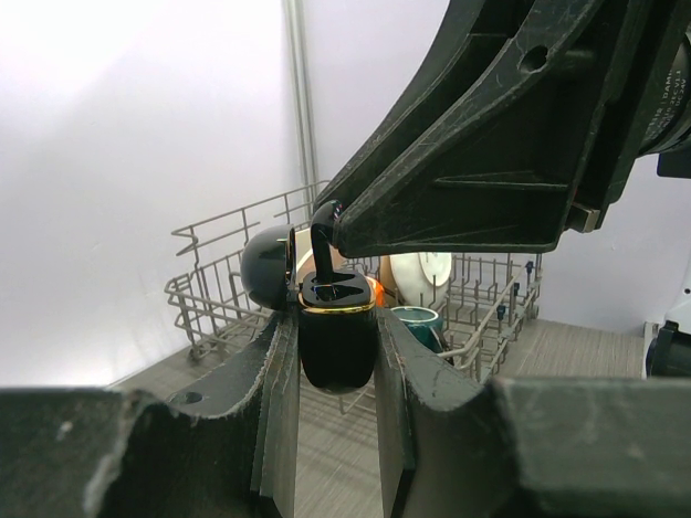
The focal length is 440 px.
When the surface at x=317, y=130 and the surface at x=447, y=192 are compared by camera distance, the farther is the surface at x=317, y=130.
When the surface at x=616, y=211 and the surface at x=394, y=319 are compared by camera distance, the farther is the surface at x=616, y=211.
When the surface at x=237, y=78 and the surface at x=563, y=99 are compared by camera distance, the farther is the surface at x=237, y=78.
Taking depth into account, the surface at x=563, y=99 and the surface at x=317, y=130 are 93.2 cm apart.
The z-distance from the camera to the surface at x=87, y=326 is 69.7 cm.
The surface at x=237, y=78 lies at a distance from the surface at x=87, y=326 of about 53.8 cm.
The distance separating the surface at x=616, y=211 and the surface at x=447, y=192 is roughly 72.1 cm.
